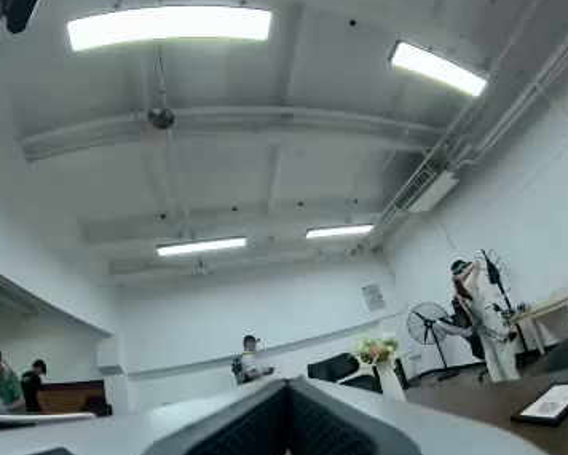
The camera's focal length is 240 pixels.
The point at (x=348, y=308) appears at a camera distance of 171.5 in.
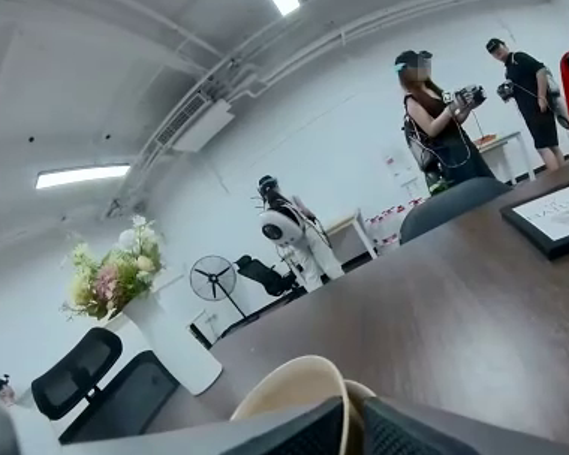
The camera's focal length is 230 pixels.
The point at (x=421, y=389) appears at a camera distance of 4.8 in.
